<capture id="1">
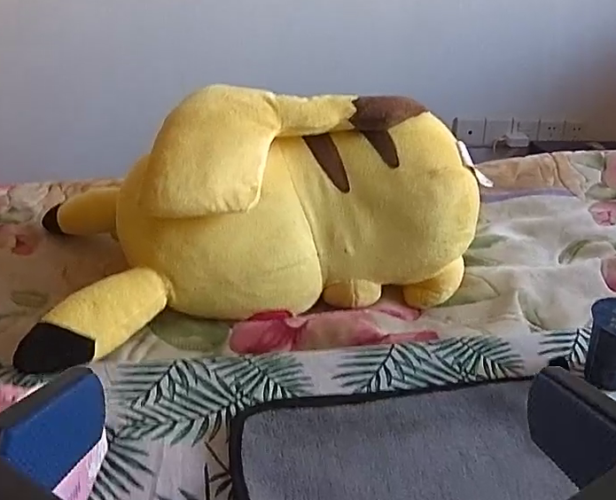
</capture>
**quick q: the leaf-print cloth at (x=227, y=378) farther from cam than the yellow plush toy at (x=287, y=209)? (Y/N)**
N

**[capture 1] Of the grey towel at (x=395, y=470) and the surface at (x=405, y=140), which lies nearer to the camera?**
grey towel at (x=395, y=470)

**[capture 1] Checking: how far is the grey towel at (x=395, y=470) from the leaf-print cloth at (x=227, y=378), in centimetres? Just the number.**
17.6

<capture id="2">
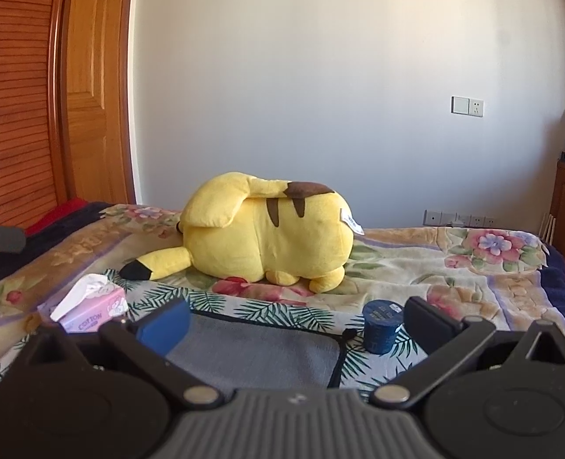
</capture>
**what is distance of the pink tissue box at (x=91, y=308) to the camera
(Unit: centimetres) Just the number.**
46.8

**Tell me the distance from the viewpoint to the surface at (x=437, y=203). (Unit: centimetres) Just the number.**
152.9

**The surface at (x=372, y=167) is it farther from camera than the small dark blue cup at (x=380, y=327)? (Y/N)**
Y

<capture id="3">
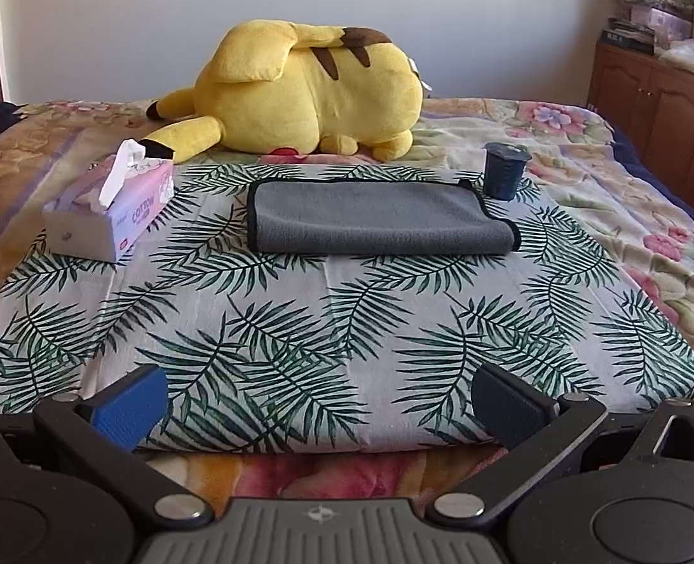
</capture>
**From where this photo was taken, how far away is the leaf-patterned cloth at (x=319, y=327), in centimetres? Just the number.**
38.3

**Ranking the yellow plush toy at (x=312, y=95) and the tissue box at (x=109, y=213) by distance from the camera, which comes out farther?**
yellow plush toy

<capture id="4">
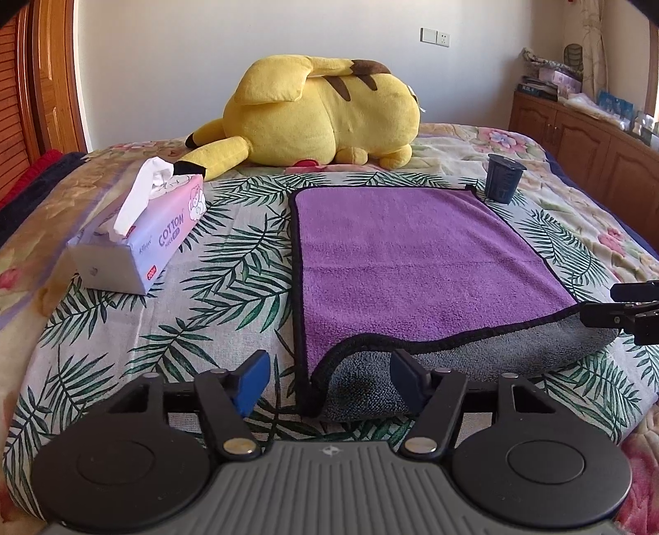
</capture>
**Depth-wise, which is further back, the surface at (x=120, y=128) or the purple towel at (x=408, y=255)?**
surface at (x=120, y=128)

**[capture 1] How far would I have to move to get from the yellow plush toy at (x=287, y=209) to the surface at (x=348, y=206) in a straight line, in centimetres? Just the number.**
6.4

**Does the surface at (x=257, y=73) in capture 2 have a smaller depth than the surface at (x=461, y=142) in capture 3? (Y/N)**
N

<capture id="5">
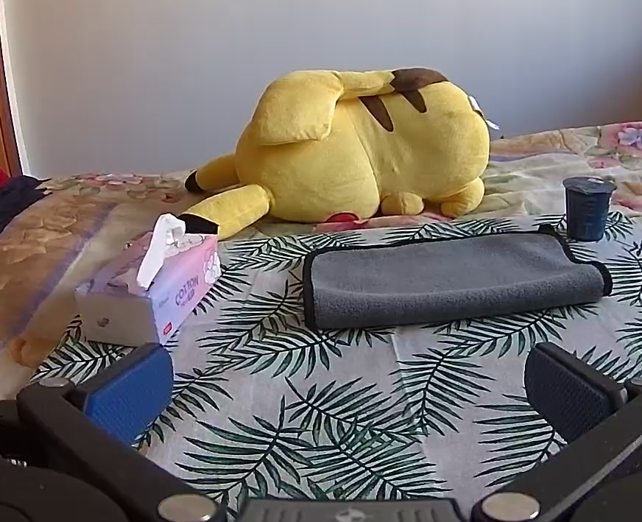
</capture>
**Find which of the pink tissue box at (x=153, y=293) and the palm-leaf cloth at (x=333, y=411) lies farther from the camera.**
pink tissue box

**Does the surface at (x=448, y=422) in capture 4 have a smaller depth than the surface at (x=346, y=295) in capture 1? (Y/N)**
Y

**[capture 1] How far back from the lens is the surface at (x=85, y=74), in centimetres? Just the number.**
155.8

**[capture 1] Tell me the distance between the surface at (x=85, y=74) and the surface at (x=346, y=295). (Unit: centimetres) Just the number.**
115.8

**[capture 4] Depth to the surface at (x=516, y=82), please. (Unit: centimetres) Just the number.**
129.9

